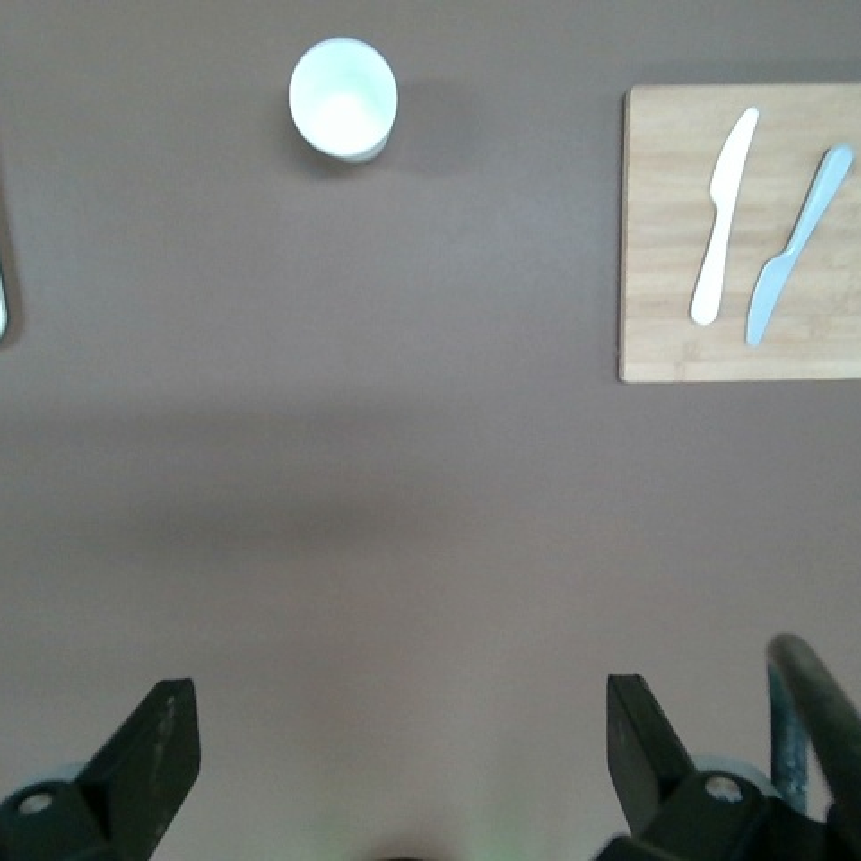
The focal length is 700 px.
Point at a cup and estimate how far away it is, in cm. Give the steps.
Position in the image: (341, 90)
Endpoints: (324, 153), (361, 42)
Size in the image = sqrt((361 - 324)**2 + (153 - 42)**2) = 117 px
Real size ~ 8.0 cm
Depth = focal length * real size / size in the image = 700 * 8.0 / 117 = 47.9 cm
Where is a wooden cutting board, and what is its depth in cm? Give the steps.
Position in the image: (847, 318)
Endpoints: (816, 85), (820, 378)
Size in the image = sqrt((820 - 816)**2 + (378 - 85)**2) = 293 px
Real size ~ 23.7 cm
Depth = focal length * real size / size in the image = 700 * 23.7 / 293 = 56.6 cm
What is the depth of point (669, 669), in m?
0.652
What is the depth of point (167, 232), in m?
0.577
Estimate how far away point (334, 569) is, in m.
0.630
